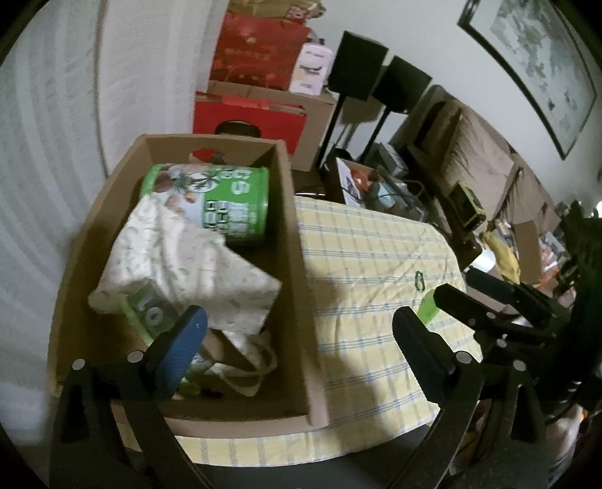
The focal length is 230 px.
<question>Kindly provide the distance between the pale printed cloth bag at column 181, row 263 and the green canister at column 226, row 199.</question>
<answer>Around 82 mm.</answer>
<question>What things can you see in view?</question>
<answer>I can see a cardboard box holding a green can and a pale printed cloth, a checked tablecloth, black speakers, red boxes, a sofa and a framed picture.</answer>
<question>Is the green canister at column 226, row 199 nearer to the camera than the pale printed cloth bag at column 181, row 263, or the other way round?</question>
<answer>The pale printed cloth bag.</answer>
<question>What's the camera's distance to the cardboard box at column 289, row 244?</question>
<answer>Around 218 mm.</answer>
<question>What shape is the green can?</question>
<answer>A cylinder</answer>
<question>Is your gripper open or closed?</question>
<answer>My gripper is open, with a wide gap between its fingers.</answer>
